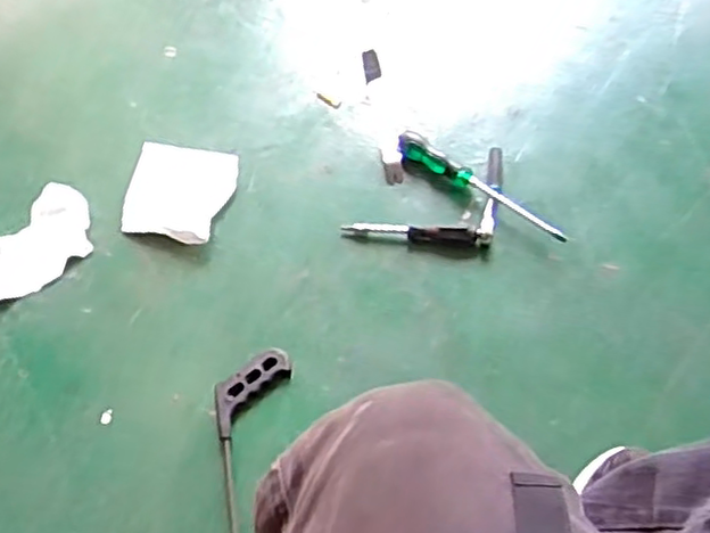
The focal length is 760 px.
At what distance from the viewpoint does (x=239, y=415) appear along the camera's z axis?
0.891m

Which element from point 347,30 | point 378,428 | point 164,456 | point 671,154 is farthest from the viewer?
point 347,30

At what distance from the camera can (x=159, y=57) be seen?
1.142 meters

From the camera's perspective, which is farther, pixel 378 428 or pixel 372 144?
pixel 372 144

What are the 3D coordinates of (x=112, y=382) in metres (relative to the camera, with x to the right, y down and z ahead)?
(-0.298, 0.142, 0.929)

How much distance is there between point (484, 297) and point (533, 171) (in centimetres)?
19.3

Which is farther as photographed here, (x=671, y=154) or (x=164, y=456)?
(x=671, y=154)

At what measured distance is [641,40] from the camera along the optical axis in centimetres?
108.6

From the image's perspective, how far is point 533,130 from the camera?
3.433ft

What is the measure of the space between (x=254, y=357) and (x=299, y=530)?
1.394 feet

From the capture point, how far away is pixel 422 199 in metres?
1.011

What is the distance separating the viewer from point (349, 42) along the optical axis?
113.5 centimetres

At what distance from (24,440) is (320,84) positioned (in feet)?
2.019

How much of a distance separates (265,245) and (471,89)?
37.2 centimetres

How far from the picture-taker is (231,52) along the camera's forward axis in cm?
113.7

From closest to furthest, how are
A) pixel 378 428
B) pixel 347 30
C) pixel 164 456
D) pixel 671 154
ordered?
pixel 378 428 → pixel 164 456 → pixel 671 154 → pixel 347 30

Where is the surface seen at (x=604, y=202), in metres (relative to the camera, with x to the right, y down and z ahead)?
(0.330, -0.085, 1.002)

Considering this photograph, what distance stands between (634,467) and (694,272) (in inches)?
14.89

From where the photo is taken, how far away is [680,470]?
1.946 ft

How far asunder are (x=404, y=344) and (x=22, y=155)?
23.99 inches

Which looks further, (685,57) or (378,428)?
(685,57)

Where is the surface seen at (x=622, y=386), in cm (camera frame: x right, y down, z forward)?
(31.2, 14.0, 88.2)

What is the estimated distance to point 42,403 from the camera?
920mm
